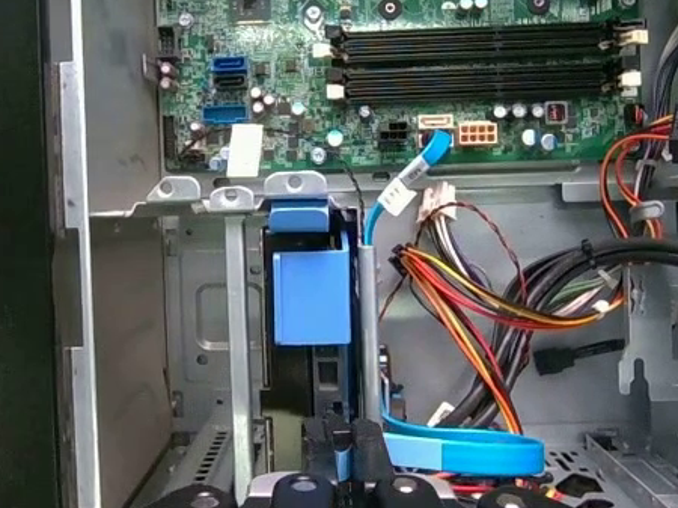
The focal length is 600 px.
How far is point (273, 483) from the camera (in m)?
0.119
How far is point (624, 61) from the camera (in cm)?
27.9
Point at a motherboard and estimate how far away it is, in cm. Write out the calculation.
Location: (353, 8)
Opposite edges: (160, 9), (639, 9)
Span in pixels = 639 - 160 = 479 px
Actual span ~ 24.4 cm
Distance = focal length * actual span / span in pixels = 600 * 24.4 / 479 = 30.6 cm
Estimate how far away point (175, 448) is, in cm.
30.1
